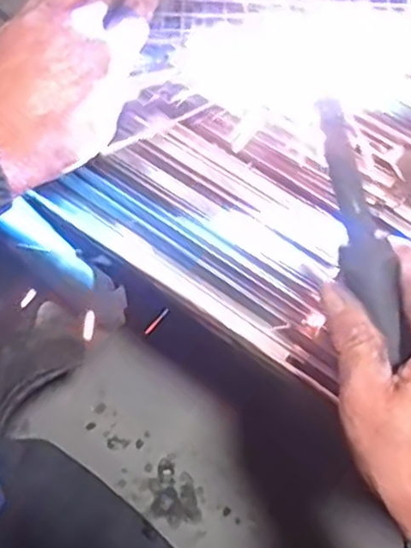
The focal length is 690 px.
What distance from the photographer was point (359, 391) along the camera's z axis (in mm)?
324

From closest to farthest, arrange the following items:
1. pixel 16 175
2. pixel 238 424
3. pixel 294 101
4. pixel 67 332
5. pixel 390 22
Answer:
pixel 16 175 → pixel 390 22 → pixel 294 101 → pixel 67 332 → pixel 238 424

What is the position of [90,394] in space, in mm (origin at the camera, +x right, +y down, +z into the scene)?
(-138, 142, 847)

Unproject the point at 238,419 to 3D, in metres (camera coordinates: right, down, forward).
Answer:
(0.039, 0.170, 0.843)

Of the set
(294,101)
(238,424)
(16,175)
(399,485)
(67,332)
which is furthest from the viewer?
(238,424)

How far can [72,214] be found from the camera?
49.5 cm

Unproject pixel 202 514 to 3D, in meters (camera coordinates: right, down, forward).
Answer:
(-0.005, 0.273, 0.829)

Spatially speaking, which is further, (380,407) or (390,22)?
(390,22)

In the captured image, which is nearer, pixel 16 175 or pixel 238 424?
pixel 16 175

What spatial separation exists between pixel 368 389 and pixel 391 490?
0.140ft

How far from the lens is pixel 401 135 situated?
0.535m

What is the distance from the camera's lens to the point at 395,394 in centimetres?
31.6

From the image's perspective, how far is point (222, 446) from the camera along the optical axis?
84.1cm

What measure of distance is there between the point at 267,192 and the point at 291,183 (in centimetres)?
1.9

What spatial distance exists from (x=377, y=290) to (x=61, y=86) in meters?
0.195

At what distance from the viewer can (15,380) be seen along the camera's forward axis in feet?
1.895

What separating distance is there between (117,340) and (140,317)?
0.132ft

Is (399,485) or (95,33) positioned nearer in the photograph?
(399,485)

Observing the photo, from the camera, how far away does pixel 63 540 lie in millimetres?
555

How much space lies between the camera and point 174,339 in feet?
2.786

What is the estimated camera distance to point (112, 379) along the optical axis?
849 mm

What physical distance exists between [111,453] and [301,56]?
1.838 feet

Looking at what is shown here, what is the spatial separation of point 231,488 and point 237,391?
0.108 meters
